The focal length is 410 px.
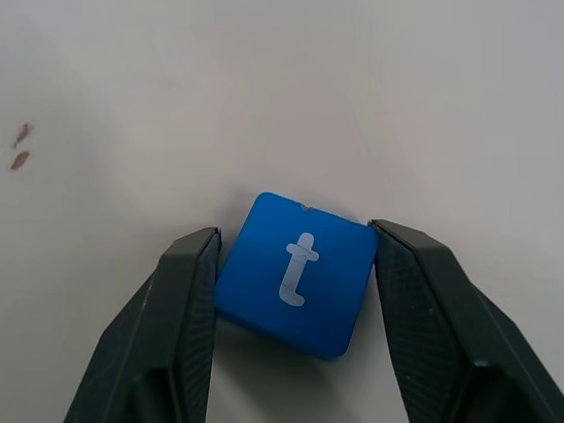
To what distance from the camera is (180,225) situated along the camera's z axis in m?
0.111

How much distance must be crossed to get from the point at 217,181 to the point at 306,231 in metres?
0.034

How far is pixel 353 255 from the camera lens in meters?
0.095

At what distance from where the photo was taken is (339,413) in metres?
0.090

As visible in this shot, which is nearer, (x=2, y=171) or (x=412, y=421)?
(x=412, y=421)

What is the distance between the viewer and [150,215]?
11.2cm

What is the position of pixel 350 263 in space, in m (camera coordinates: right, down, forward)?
(0.016, 0.012, 0.095)

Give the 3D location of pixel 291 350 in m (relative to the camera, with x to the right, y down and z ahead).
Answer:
(0.002, 0.033, 0.097)

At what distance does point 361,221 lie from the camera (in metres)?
0.114

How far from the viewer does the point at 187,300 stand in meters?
0.068

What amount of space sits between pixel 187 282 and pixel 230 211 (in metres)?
0.045

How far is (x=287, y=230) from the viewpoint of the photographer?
97 mm

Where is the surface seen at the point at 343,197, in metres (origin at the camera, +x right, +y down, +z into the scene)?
(0.018, -0.004, 0.117)

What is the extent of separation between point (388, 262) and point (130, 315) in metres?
0.054

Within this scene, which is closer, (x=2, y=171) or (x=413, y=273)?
(x=413, y=273)

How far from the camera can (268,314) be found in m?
0.089

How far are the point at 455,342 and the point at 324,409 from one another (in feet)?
0.136

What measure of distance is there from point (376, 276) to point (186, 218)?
5.3cm

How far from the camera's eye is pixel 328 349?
3.41 inches

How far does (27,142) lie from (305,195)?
0.088 metres

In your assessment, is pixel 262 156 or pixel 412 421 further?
pixel 262 156
